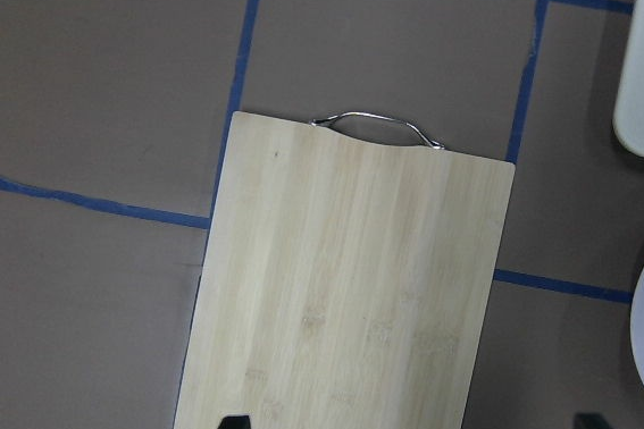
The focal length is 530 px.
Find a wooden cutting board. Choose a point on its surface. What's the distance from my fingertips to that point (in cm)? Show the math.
Where the fingertips would meet: pixel (407, 428), depth ≈ 16.0 cm
Wooden cutting board: pixel (352, 249), depth ≈ 44.5 cm
Ahead = object depth - fingertip depth = 44.5 - 16.0 = 28.5 cm
Right of the fingertips ≈ -2.4 cm
Down from the fingertips ≈ -4.9 cm
Straight-line distance = sqrt(ahead^2 + right^2 + down^2) = sqrt(28.5^2 + (-2.4)^2 + (-4.9)^2) = 29.0 cm
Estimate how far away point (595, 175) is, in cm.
44.5
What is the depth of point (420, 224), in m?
0.443
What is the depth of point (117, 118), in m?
0.456
